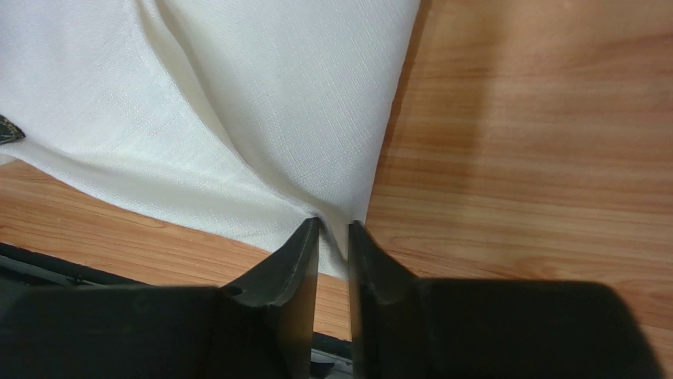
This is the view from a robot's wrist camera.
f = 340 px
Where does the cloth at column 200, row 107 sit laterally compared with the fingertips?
Left 2.4 inches.
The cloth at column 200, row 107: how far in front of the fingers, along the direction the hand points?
1.8 inches.
